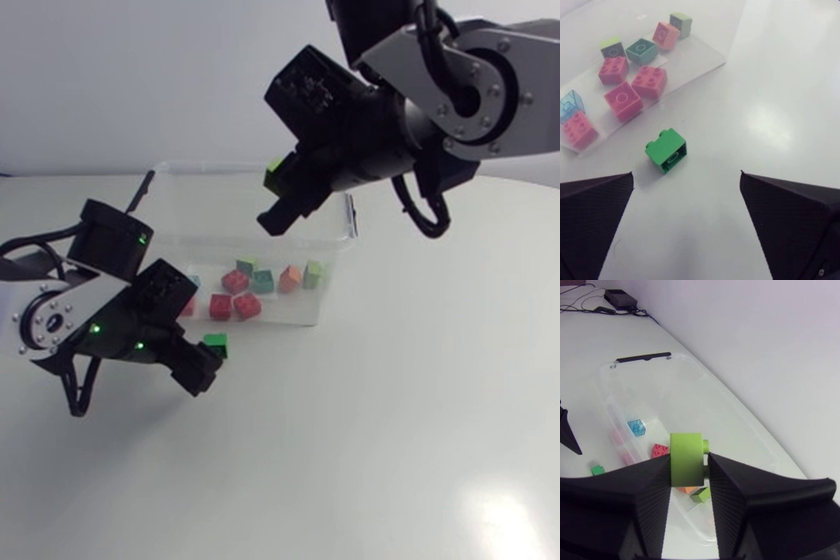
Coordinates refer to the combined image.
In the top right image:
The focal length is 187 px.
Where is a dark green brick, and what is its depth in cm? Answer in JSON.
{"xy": [667, 149], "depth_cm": 15.5}
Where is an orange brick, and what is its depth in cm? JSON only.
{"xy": [666, 34], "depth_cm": 13.8}
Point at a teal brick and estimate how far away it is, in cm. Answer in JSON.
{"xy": [642, 50], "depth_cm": 13.6}
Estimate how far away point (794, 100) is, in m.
0.211
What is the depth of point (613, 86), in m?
0.146
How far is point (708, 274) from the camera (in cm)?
13.0
